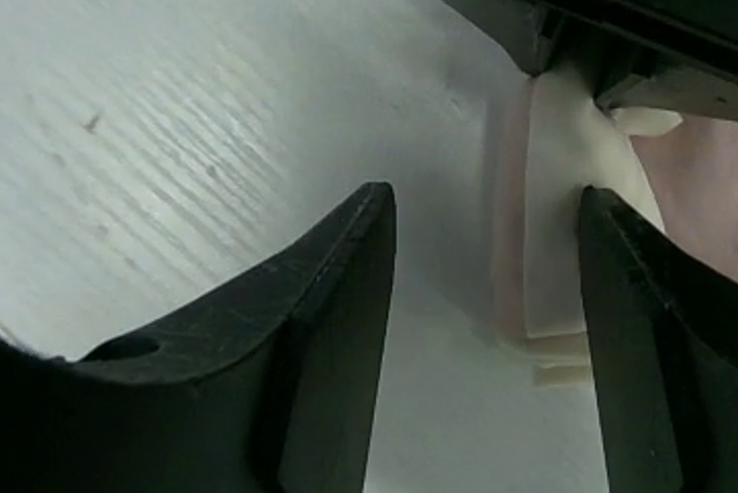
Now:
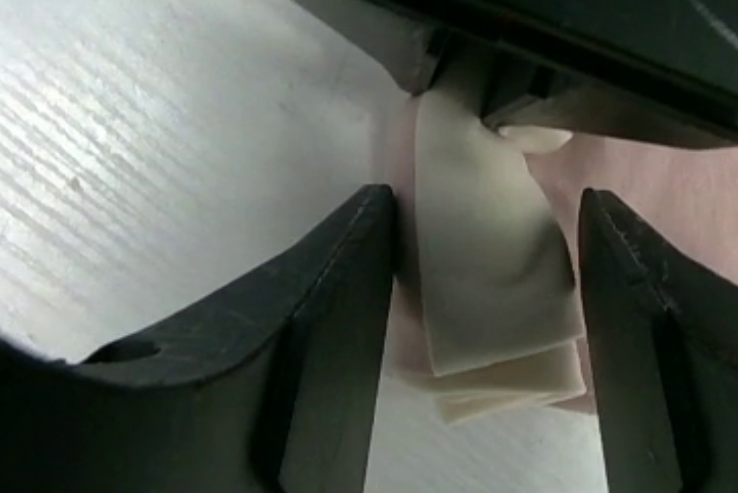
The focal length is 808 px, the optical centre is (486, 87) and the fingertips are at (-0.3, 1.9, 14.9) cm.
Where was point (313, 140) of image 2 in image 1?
[432, 126]
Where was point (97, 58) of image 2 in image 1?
[235, 59]
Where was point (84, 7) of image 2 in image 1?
[227, 12]
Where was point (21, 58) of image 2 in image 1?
[172, 57]
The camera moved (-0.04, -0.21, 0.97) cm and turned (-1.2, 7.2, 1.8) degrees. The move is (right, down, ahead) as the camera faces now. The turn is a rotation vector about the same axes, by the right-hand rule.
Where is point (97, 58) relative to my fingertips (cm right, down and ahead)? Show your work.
Same point in image 1: (235, 59)
Lens distortion: small, but there's too little parallax to triangulate reliably
Depth by eye ≈ 14.7 cm
Right of the camera = (x - centre x) * depth / focal length = (97 - 486) * 14.7 / 808 = -7.1 cm
Down from the camera = (y - centre y) * depth / focal length = (58 - 87) * 14.7 / 808 = -0.5 cm
Offset = (right, down, depth) - fingertips = (-7.1, -0.5, 14.7) - (-0.3, 1.9, 14.9) = (-6.8, -2.4, -0.2) cm
Between the fingers? no
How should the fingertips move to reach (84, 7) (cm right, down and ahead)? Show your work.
Same point in image 1: (227, 12)
Lens distortion: small, but there's too little parallax to triangulate reliably
Depth by eye ≈ 14.6 cm
Right of the camera = (x - centre x) * depth / focal length = (84 - 486) * 14.6 / 808 = -7.3 cm
Down from the camera = (y - centre y) * depth / focal length = (7 - 87) * 14.6 / 808 = -1.4 cm
Offset = (right, down, depth) - fingertips = (-7.3, -1.4, 14.6) - (-0.3, 1.9, 14.9) = (-7.0, -3.3, -0.3) cm
Between the fingers? no
